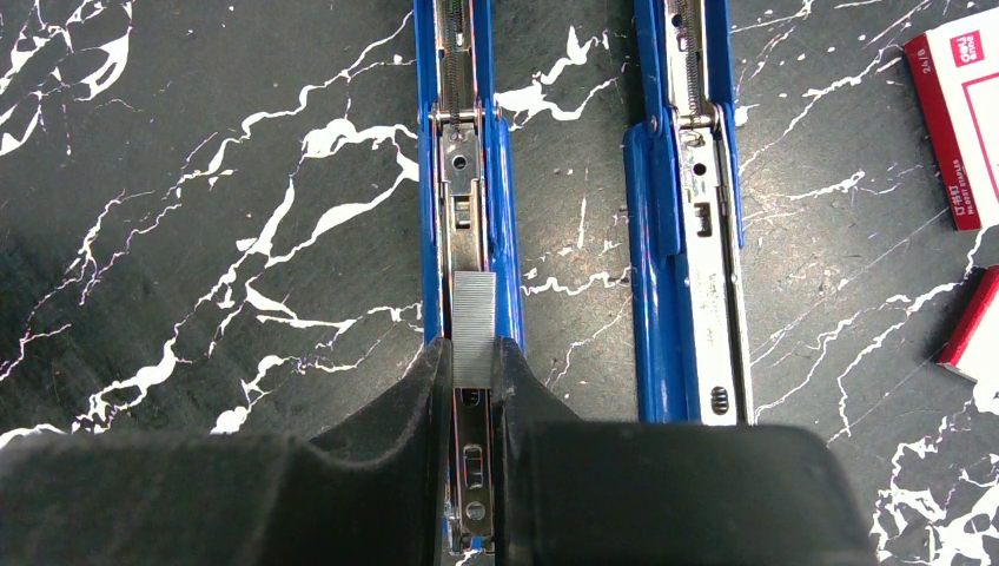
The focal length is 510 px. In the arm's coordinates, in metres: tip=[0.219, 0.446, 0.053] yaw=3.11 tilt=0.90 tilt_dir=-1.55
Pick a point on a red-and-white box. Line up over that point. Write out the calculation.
Red-and-white box: at (952, 53)
Going straight down, the gripper lands at: (484, 339)
Offset right in the image ≈ 0.156 m
Offset up in the image ≈ 0.095 m
Image right, in the arm's axes = (cos(yaw), sin(yaw)) = (cos(3.11), sin(3.11)) = (-1.000, 0.032)
Image up, in the arm's axes = (-sin(yaw), cos(yaw)) = (-0.032, -1.000)
Move = offset right × image right + offset up × image up = 0.156 × (-1.000, 0.032) + 0.095 × (-0.032, -1.000) = (-0.159, -0.090) m
New position = tip + move = (0.219, 0.446) + (-0.159, -0.090) = (0.060, 0.356) m
Distance to move = √((-0.159)² + (-0.090)²) = 0.183 m
Lined up to begin with (within 0.02 m)? 0.183 ≥ 0.02, so no
